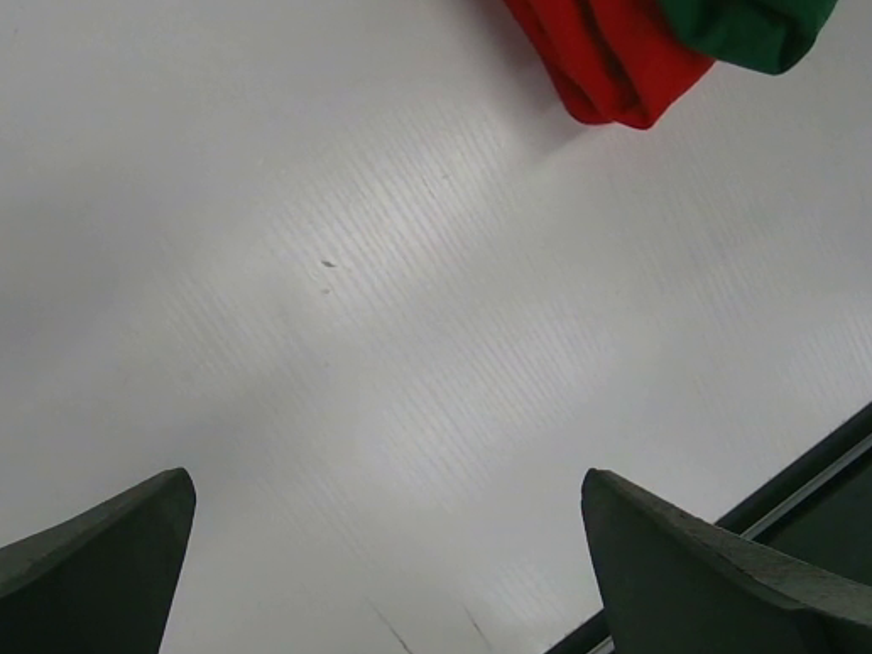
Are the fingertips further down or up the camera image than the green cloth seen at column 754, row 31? down
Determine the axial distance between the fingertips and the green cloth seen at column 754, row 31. about 20.7 cm
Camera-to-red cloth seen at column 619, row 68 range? about 29.3 cm
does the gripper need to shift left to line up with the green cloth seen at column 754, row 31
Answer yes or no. no
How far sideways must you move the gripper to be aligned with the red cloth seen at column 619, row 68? right by 10.2 cm
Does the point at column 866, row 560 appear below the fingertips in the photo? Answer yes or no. yes
